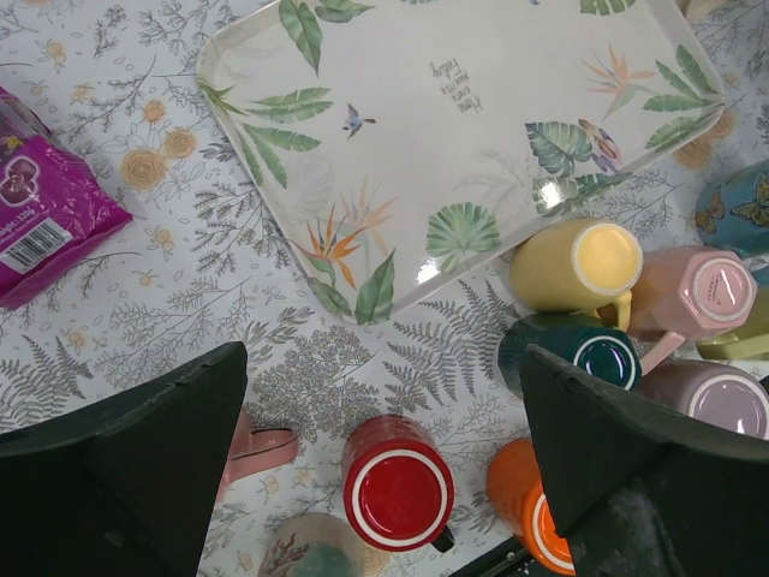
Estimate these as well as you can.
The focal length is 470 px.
1. Is the yellow mug at (580,265) down or up from the red mug at (397,475) as it appears in the image?
up
2. is the red mug at (397,475) more than 3.2 cm across
yes
3. Does the yellow mug at (580,265) come in narrower than 3.1 cm?
no
4. Would a person carrying the leaf-print tray at (412,135) over to the yellow mug at (580,265) have to move it toward the right or the left side of the photo?
right
5. For horizontal centring in the photo, must the teal mug at (598,349) travel left or right?
left
6. Taking the teal mug at (598,349) as the reference point, is the red mug at (397,475) to the right or to the left in the picture?
left
7. To reach the leaf-print tray at (412,135) in this image, which way should the yellow mug at (580,265) go vertically?
up
8. To get to the teal mug at (598,349), does the red mug at (397,475) need to travel up or down in the frame?
up
